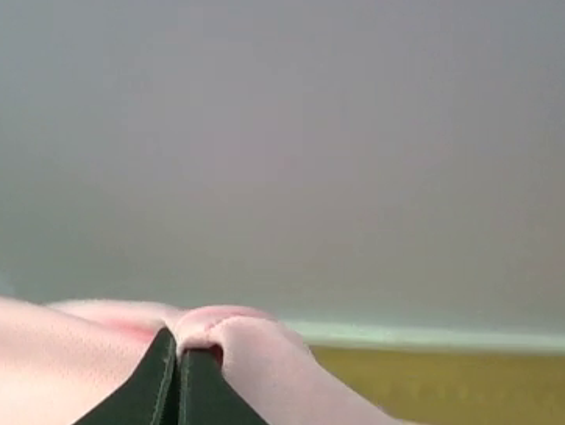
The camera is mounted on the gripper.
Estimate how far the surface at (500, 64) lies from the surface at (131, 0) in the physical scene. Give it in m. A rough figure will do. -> 0.33 m
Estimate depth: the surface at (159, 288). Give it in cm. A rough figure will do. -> 91 cm
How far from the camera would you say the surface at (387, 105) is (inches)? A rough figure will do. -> 23 in
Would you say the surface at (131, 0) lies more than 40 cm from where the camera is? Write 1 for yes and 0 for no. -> 1
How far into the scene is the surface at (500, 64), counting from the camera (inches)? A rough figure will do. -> 21 in
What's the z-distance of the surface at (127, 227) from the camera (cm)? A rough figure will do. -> 83 cm
